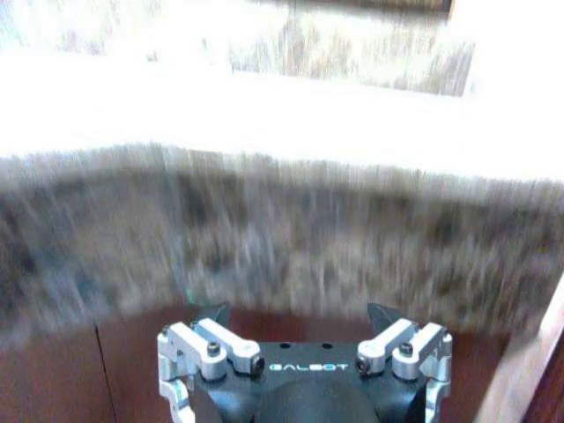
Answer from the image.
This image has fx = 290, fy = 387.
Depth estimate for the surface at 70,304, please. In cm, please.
41.2 cm
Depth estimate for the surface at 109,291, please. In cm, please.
42.2 cm
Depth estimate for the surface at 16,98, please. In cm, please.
40.8 cm
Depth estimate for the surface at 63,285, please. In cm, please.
39.4 cm
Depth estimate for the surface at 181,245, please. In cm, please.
40.0 cm
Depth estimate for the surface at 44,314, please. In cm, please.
40.5 cm
